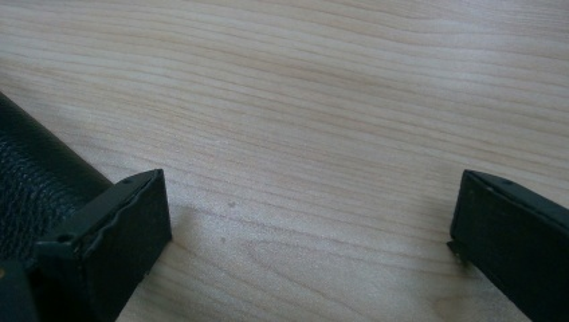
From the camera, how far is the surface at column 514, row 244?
66mm
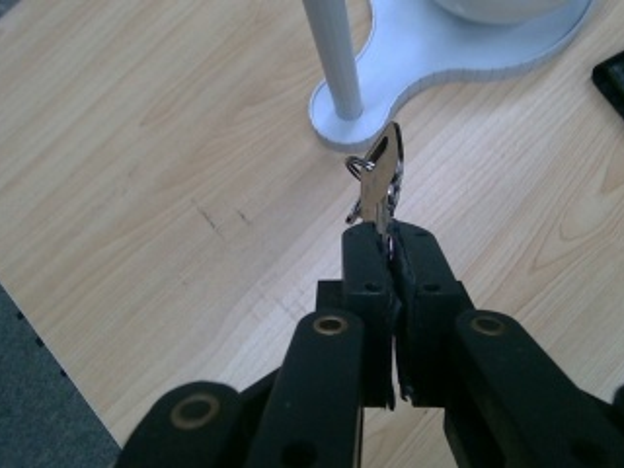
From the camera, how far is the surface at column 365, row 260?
89mm
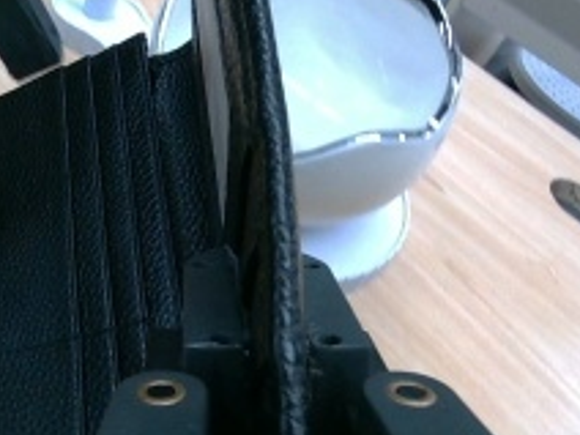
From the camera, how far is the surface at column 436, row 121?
244mm
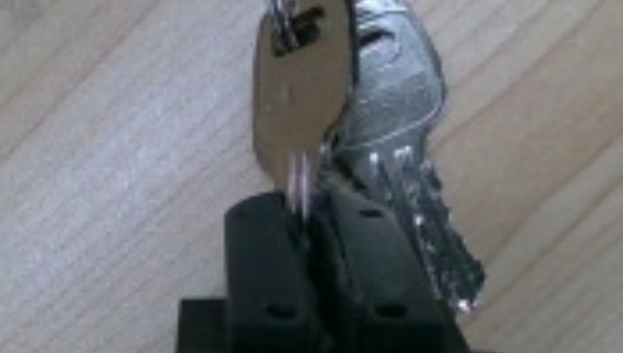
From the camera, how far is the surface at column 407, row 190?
109mm
